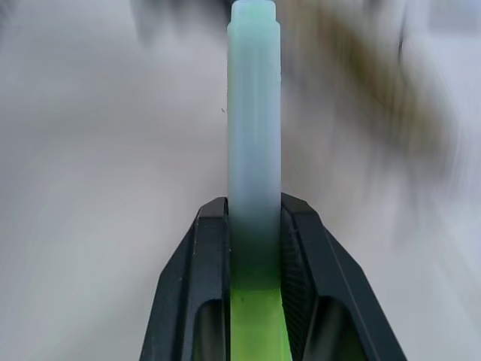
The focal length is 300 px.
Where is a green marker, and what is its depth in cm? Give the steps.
Location: (258, 323)
Endpoints: (229, 180), (281, 180)
Apparent span = 281 - 229 = 52 px
Real span: about 1.5 cm
Depth = focal length * real span / apparent span = 300 * 1.5 / 52 = 8.7 cm
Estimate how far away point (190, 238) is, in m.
0.071
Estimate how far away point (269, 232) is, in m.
0.080
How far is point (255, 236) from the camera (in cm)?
8.0
